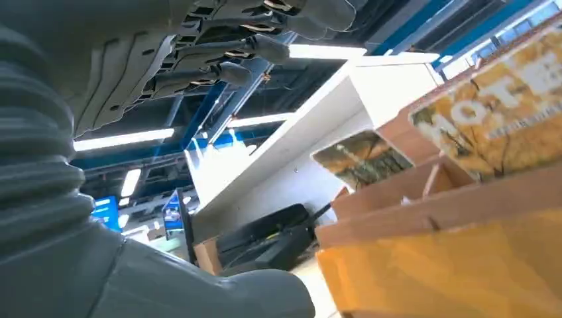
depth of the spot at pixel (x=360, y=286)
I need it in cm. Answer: 17.6
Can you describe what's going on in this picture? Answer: The view is tilted and looks up past a grey robotic hand with ribbed and jointed parts. On the right are a brown wooden-looking holder and pictures in yellow and brown tones, with a white shelf-like structure and some black items behind them. Above is a dark open ceiling with blue beams and bright lights, and screens glow in the background on the left.
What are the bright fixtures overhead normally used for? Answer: They are used to light up the room.
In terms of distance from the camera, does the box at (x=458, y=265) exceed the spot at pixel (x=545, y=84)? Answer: yes
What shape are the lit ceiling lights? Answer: Long, thin strips
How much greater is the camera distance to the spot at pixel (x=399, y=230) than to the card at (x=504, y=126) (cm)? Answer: 5.4
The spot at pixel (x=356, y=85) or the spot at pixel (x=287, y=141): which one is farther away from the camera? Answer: spot at pixel (x=287, y=141)
